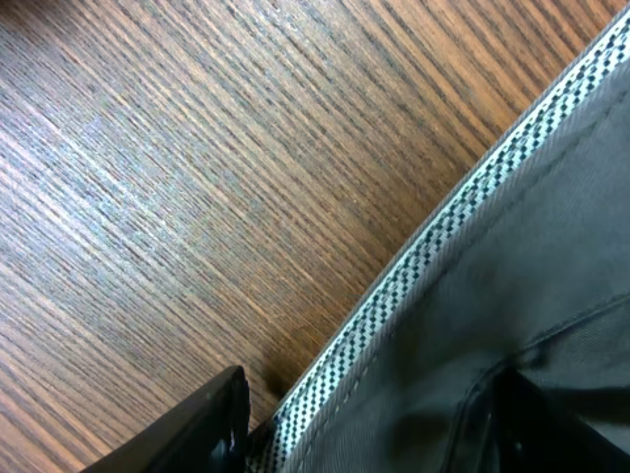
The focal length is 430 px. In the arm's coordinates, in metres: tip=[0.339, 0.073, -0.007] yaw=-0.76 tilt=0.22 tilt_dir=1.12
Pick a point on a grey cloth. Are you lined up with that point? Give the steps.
Grey cloth: pixel (609, 281)
Going straight down, the gripper lands at: (372, 388)
Offset right in the image ≈ 0.049 m
Offset up in the image ≈ 0.025 m
Image right, in the arm's axes = (cos(yaw), sin(yaw)) = (cos(-0.76), sin(-0.76)) = (0.725, -0.689)
Image up, in the arm's axes = (-sin(yaw), cos(yaw)) = (0.689, 0.725)
Move = offset right · image right + offset up · image up = 0.049 · (0.725, -0.689) + 0.025 · (0.689, 0.725) = (0.053, -0.016) m
New position = tip + move = (0.339, 0.073) + (0.053, -0.016) = (0.392, 0.057) m
Length of the move = √(0.053² + (-0.016)²) = 0.055 m
Lined up (within 0.02 m)? 0.055 ≥ 0.02, so no
